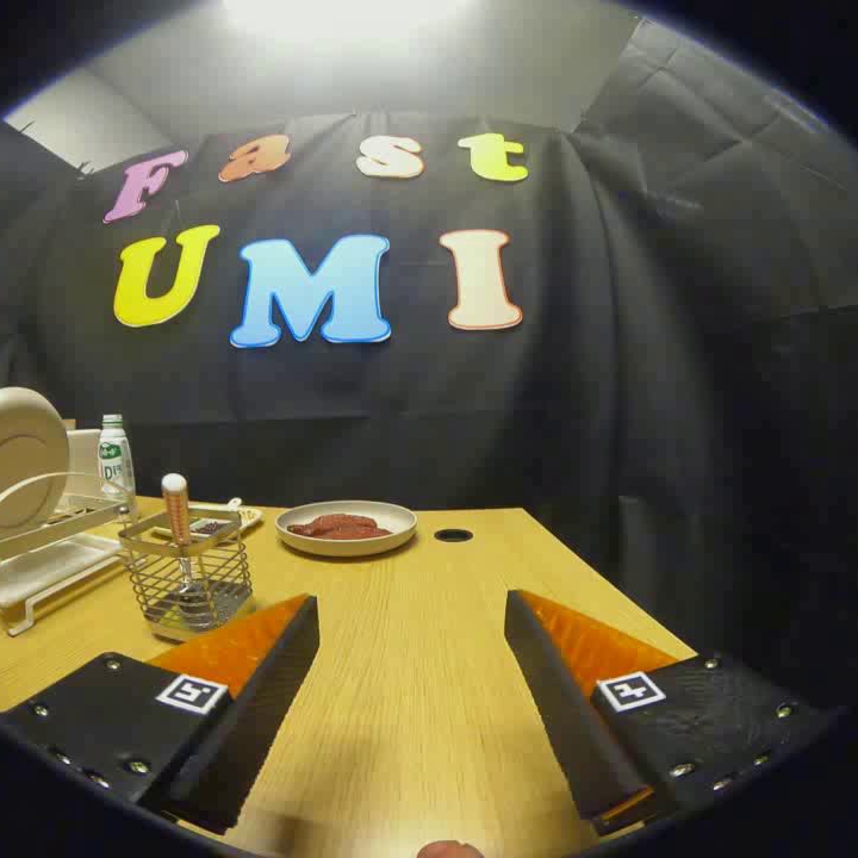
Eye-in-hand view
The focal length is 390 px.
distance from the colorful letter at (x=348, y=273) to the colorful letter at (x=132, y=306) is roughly 0.575 meters
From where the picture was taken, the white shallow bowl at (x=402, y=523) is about 0.553 meters away.
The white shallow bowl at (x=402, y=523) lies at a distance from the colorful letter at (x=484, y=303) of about 0.574 meters.
